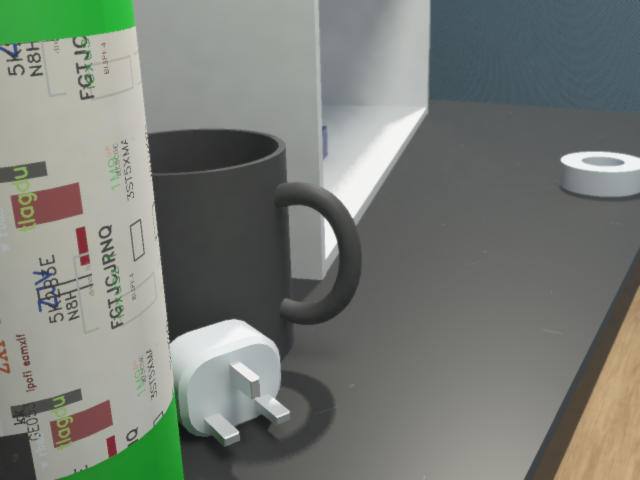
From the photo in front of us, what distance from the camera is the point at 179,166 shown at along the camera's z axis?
379 mm

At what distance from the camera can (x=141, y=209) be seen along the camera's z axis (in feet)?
0.70

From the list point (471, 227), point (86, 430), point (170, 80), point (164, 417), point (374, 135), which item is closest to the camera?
point (86, 430)

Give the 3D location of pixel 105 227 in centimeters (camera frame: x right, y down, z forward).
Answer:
(-5.6, -0.3, 20.0)

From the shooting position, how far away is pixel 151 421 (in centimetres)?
22.9

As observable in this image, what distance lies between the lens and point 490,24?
418.7 cm

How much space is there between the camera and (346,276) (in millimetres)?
323

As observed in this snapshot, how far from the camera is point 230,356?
286 mm

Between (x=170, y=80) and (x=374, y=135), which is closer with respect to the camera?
(x=170, y=80)

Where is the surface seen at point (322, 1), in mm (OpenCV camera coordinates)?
(3, -273, 875)

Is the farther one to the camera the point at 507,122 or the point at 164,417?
the point at 507,122

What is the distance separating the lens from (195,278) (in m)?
0.31

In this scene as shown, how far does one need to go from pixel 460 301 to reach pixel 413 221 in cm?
13.3

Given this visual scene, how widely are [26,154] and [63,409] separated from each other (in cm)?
6.9

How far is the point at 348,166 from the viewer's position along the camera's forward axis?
0.64 meters

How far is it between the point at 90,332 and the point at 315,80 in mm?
229

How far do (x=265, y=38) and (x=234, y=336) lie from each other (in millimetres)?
175

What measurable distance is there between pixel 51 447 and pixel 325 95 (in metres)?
0.75

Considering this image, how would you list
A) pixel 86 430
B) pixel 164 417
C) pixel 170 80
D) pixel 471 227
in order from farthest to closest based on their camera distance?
pixel 471 227 > pixel 170 80 > pixel 164 417 > pixel 86 430

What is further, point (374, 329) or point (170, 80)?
point (170, 80)

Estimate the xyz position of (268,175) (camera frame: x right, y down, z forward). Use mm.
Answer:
(-21, -27, 317)

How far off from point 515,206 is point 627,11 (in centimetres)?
351.0

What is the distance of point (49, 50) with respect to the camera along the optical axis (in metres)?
0.18
